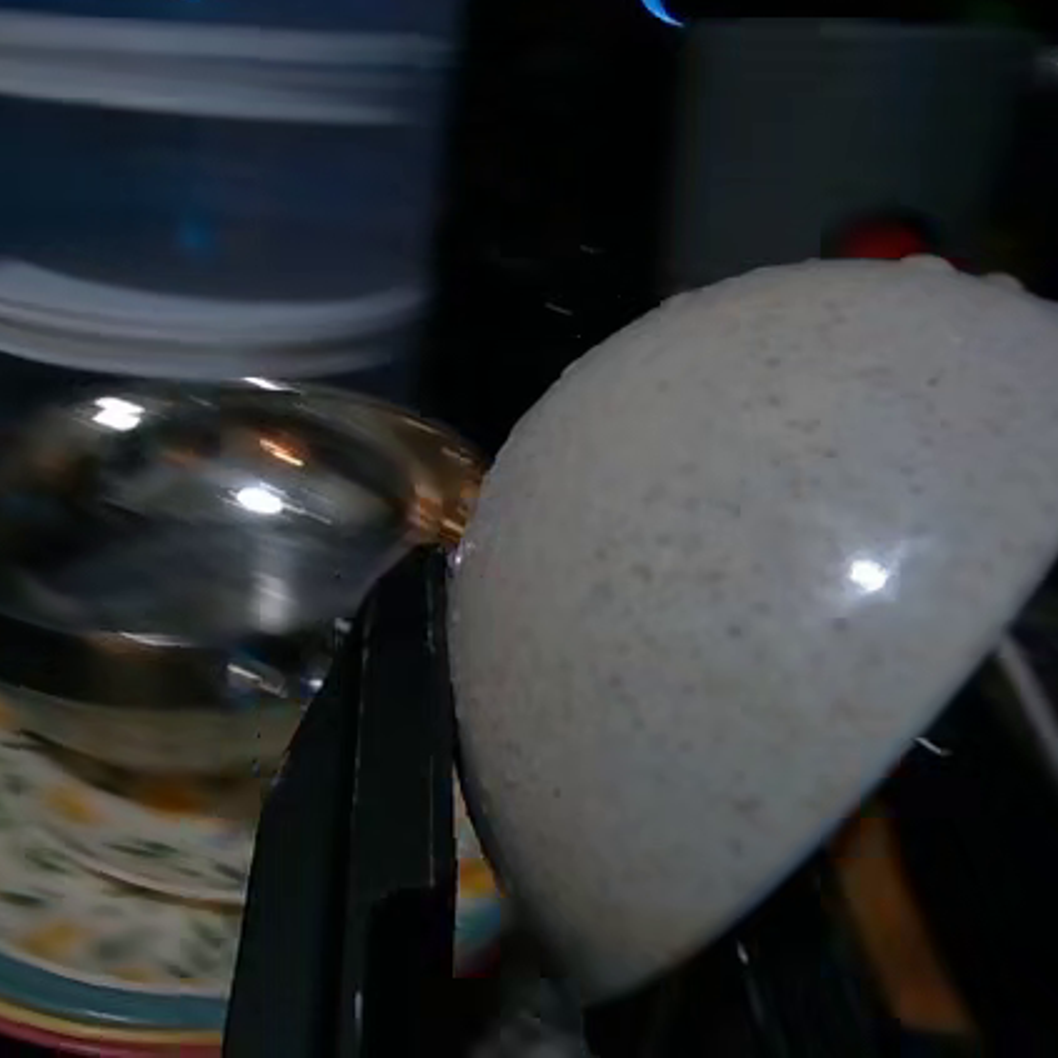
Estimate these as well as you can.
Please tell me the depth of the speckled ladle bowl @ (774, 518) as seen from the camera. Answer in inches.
2.4 in.

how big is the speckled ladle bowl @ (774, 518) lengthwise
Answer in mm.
54 mm.

